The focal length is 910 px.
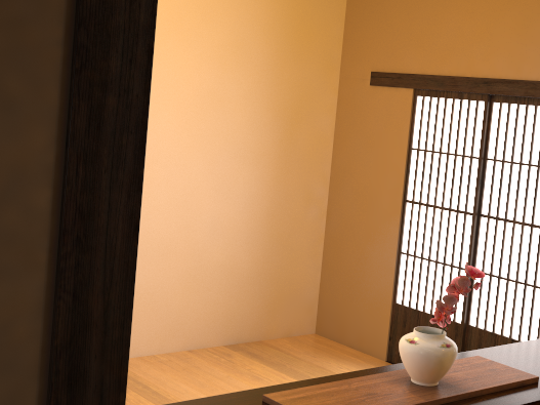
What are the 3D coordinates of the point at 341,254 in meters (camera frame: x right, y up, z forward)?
(0.56, -0.40, 7.06)

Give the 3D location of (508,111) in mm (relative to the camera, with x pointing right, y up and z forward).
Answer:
(1561, 595, 5856)

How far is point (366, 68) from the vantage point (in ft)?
22.4

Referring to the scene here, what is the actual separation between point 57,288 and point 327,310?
5.38 meters

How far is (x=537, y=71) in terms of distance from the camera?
221 inches

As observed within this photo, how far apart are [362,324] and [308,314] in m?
0.52

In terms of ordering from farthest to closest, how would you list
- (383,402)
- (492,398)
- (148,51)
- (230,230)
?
(230,230), (492,398), (383,402), (148,51)

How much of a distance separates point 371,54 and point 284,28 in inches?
27.3

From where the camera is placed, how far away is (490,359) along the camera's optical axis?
335 cm

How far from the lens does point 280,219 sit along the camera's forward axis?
22.7 ft

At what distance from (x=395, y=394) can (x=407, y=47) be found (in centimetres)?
412

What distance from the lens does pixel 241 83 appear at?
6.49m

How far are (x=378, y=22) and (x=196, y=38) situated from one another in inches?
56.4

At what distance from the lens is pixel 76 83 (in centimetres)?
188

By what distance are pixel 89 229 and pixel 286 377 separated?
14.2ft

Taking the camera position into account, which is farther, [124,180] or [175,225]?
[175,225]

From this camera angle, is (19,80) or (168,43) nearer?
(19,80)

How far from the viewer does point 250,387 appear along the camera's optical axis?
5862 mm

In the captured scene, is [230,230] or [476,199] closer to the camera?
[476,199]

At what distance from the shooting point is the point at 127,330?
2043 millimetres

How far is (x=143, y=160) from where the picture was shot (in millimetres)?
2002

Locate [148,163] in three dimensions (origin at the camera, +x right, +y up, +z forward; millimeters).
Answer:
(-814, 262, 6120)

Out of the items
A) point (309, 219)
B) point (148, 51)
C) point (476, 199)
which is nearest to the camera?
point (148, 51)
